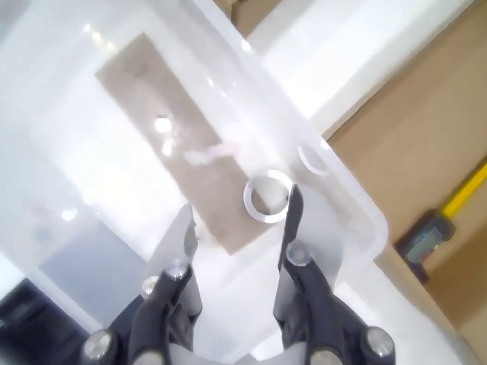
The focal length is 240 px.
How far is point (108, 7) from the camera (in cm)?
19.8
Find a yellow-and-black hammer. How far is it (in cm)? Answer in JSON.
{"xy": [476, 181], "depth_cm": 22.9}
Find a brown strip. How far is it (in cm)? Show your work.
Location: (170, 107)
Opposite edges: (119, 52), (254, 239)
Apparent span = √((254 − 119)² + (239 − 52)²) = 231 px
Actual span ≈ 21.7 cm
Distance from the camera = focal length × actual span / apparent span = 240 × 21.7 / 231 = 22.5 cm
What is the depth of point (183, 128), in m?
0.22
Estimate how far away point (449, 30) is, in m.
0.20
